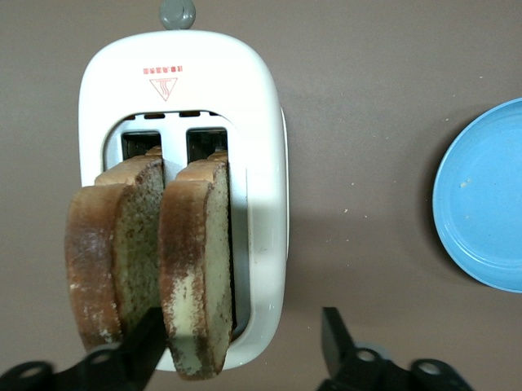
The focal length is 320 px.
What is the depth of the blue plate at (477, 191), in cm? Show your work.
Real span ≈ 16.6 cm
Opposite edges: (477, 118), (477, 279)
Span in the image = 279 - 118 = 161 px
Distance from the camera = focal length · real span / span in the image = 320 · 16.6 / 161 = 33.0 cm
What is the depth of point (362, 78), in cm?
33.2
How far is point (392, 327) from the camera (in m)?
0.360
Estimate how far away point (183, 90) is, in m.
0.185
